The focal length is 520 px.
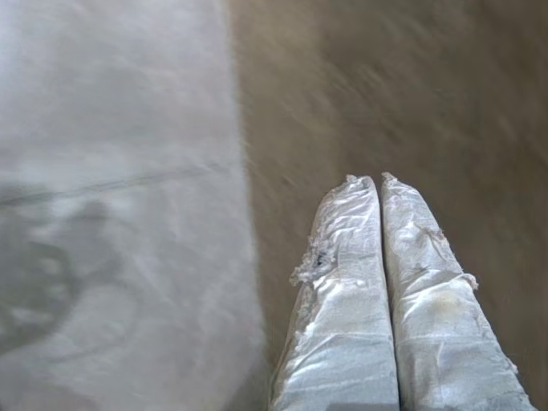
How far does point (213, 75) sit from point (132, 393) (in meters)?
0.493

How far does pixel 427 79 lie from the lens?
0.469m

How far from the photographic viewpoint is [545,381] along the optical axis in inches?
16.11

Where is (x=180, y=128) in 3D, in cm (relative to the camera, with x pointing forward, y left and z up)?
(77.8, 13.3, 11.2)

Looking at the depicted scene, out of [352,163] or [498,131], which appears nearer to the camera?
[498,131]

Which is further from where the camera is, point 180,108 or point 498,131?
point 180,108

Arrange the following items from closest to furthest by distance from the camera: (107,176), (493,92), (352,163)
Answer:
(493,92) → (352,163) → (107,176)

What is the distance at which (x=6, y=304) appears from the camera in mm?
697

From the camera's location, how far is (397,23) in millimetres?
488

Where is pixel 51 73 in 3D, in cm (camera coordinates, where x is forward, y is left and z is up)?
(68.7, 27.5, 16.4)

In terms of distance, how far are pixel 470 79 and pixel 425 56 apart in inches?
2.20

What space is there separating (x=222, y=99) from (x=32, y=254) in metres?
0.338

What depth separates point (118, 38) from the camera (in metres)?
0.720

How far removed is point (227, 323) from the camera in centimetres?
86.0

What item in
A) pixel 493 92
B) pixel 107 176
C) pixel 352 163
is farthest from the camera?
pixel 107 176

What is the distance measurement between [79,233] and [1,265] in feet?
0.321

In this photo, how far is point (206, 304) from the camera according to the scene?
2.741 feet

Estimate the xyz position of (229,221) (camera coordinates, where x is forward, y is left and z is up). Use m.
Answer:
(0.835, 0.069, -0.025)

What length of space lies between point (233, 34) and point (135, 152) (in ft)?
0.741

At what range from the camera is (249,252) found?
85.7 centimetres

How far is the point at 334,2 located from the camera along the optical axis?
56.7cm

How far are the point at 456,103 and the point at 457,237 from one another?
0.122 meters
